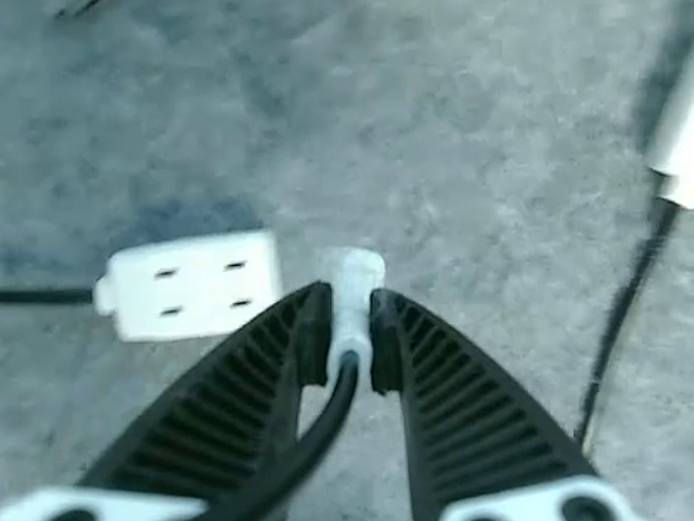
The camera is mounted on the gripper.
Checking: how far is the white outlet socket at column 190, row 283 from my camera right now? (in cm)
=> 19.6 cm
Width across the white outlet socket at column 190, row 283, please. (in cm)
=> 3.0 cm
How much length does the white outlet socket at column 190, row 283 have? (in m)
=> 0.060 m
